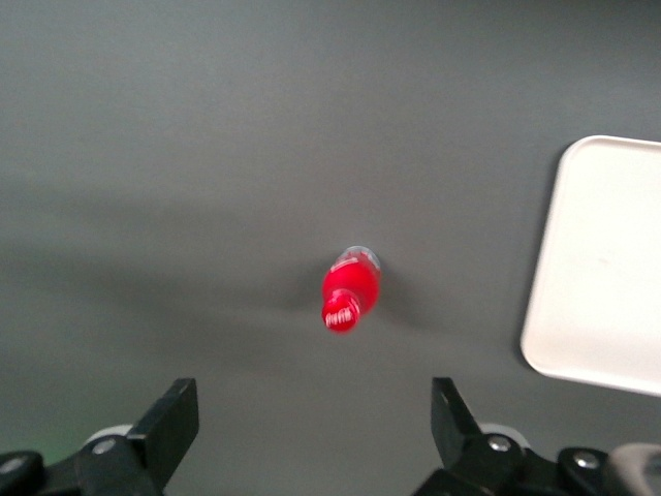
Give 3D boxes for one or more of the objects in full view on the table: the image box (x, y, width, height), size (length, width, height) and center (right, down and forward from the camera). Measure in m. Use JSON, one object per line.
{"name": "red bottle", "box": [322, 246, 59, 87], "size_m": [0.047, 0.040, 0.188], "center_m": [0.022, 0.027, 0.371]}

